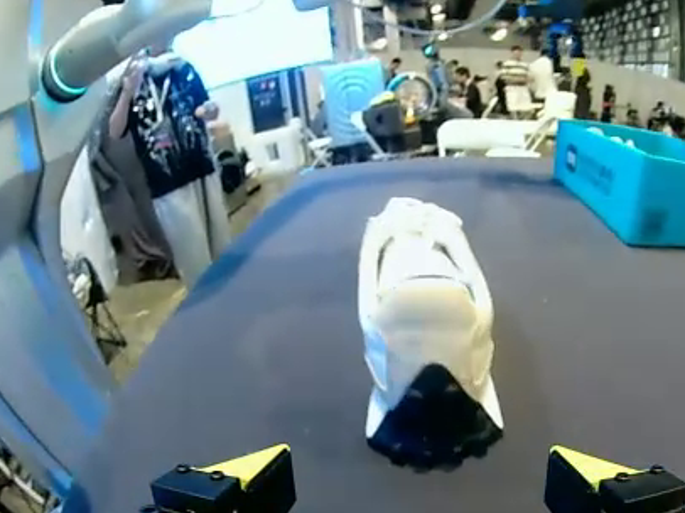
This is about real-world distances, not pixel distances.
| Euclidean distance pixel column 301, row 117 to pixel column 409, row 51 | 2.31 meters |
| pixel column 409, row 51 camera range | 5.32 meters |
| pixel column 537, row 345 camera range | 0.27 meters |
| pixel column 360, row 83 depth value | 3.00 meters |
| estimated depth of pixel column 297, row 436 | 0.24 meters |
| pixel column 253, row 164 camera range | 4.84 meters |
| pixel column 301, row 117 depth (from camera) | 4.73 meters |
